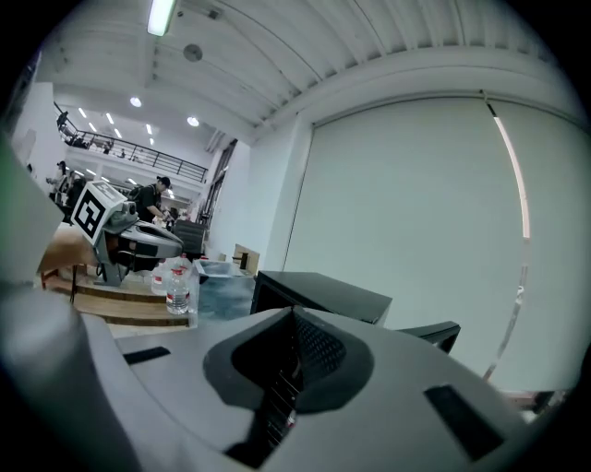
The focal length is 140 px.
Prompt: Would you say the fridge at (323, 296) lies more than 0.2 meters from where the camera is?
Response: yes

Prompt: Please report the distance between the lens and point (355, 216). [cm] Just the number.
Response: 93.0

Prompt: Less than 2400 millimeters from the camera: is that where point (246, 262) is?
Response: yes

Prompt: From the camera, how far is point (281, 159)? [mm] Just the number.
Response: 1323

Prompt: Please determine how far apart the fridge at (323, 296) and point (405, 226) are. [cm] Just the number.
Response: 71.1

